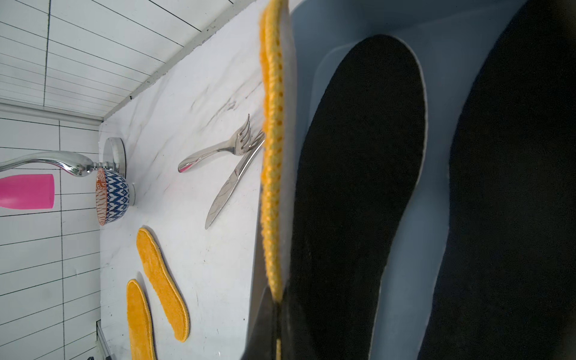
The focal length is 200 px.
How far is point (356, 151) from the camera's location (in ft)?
0.42

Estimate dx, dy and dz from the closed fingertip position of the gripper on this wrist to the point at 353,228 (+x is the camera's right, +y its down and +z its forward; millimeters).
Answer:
(47, -21, 35)

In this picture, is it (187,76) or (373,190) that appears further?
(187,76)

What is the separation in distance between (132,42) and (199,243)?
1.099 ft

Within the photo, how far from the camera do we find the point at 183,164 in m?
0.30

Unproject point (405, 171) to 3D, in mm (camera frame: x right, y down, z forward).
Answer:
(70, -5, 112)

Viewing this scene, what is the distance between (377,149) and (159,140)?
373 mm

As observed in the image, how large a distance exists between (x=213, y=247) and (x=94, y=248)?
2.776ft

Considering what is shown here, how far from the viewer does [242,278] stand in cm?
22.0

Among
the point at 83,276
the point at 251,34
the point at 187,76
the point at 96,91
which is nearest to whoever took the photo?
the point at 251,34

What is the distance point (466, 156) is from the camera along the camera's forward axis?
93 mm

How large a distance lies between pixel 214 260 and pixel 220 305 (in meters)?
0.05

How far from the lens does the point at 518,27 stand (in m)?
0.08

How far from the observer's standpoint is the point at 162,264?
34.9 centimetres

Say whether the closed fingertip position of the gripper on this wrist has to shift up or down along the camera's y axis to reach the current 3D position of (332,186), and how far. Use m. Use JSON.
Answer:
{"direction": "up", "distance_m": 0.046}

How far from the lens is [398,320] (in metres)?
0.12

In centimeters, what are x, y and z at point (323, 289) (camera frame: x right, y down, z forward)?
(3.1, 7.3, 14.3)

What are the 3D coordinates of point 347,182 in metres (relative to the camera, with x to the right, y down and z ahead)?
(0.044, 0.001, 0.132)

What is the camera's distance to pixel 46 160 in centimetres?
45.2

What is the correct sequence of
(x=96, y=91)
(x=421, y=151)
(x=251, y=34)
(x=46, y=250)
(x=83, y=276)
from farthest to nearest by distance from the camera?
(x=83, y=276), (x=46, y=250), (x=96, y=91), (x=251, y=34), (x=421, y=151)

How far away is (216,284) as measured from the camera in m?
0.25

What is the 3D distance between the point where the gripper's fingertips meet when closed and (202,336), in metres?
0.26

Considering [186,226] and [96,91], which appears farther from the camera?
[96,91]

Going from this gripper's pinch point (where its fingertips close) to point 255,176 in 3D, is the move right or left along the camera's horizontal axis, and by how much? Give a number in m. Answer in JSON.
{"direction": "left", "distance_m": 0.026}

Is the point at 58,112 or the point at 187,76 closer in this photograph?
the point at 187,76

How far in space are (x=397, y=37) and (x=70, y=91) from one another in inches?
30.48

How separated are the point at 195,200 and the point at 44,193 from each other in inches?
19.93
